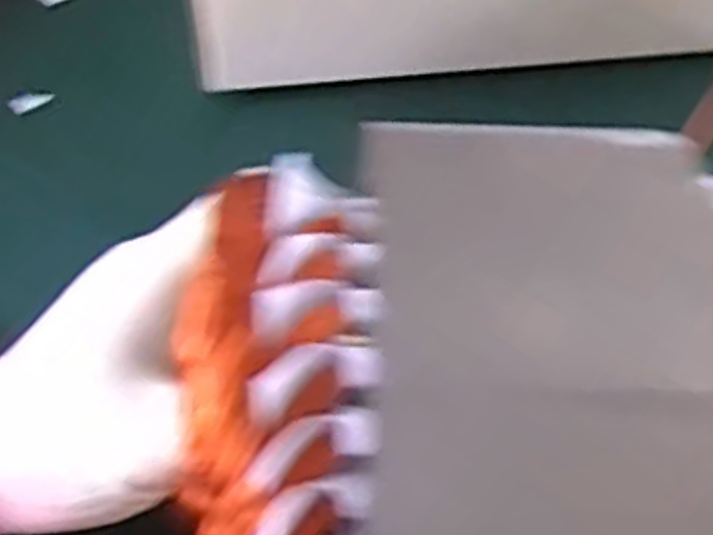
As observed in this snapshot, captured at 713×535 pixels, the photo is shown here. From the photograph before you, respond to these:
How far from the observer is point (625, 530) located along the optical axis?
0.220 m

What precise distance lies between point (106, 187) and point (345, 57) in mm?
122

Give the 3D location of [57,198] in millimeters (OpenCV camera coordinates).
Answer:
(-133, -31, 457)

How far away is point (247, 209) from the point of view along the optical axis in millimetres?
232

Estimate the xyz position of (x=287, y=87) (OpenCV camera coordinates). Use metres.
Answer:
(-0.031, -0.080, 0.463)

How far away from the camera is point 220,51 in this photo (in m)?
0.428

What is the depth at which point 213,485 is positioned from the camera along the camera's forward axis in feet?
0.699

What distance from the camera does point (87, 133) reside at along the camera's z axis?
465 mm

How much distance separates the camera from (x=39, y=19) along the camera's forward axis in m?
0.476

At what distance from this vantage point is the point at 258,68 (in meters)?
0.444

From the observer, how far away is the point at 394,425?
0.699ft

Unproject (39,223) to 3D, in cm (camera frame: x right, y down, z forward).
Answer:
(-14.0, -1.9, 45.0)

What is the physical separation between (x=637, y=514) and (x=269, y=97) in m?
0.298

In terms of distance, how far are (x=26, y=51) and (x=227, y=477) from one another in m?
0.320

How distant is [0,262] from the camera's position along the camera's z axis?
437mm
